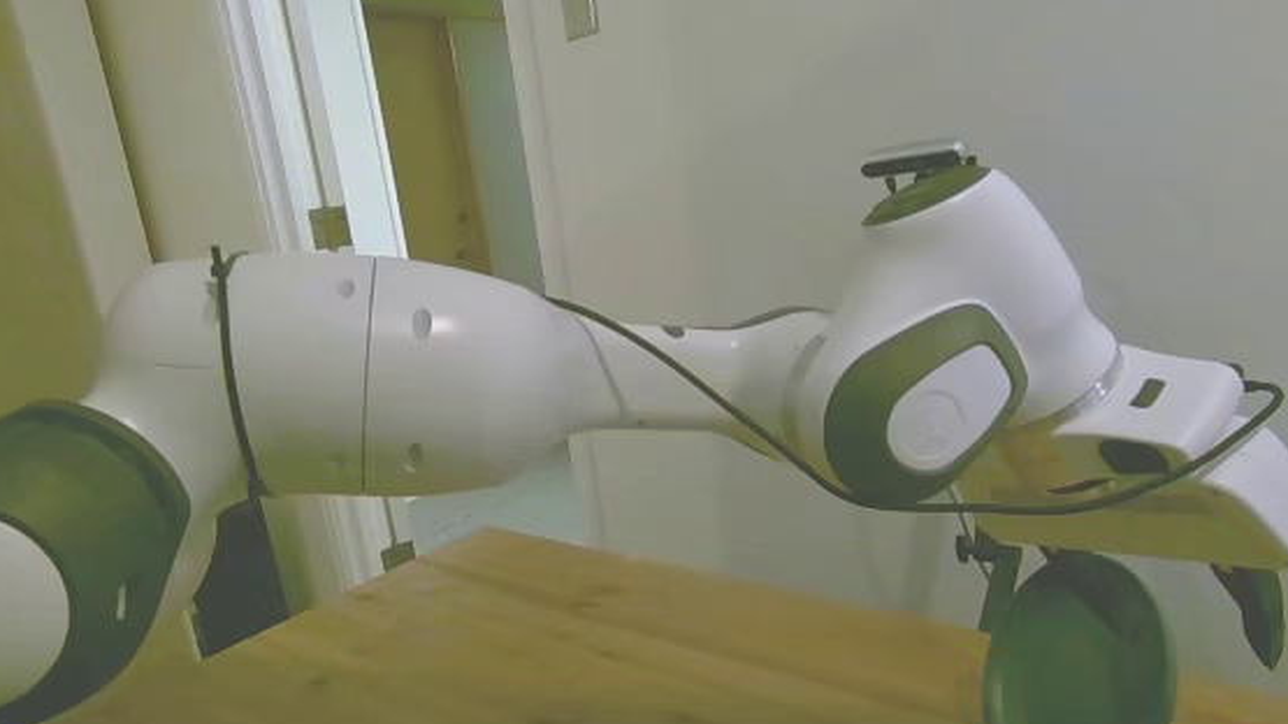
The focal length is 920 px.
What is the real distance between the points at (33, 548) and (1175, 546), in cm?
53.6
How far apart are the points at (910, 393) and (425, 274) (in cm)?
22.9
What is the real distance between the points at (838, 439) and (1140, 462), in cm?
15.4
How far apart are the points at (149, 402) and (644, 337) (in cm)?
26.2
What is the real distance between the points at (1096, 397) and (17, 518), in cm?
47.6
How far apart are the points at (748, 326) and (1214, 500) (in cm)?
26.3
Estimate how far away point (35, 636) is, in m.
0.302
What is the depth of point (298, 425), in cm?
36.8
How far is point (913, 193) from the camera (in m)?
0.466
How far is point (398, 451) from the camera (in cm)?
38.0
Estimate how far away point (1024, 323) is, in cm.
45.6
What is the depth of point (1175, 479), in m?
0.455
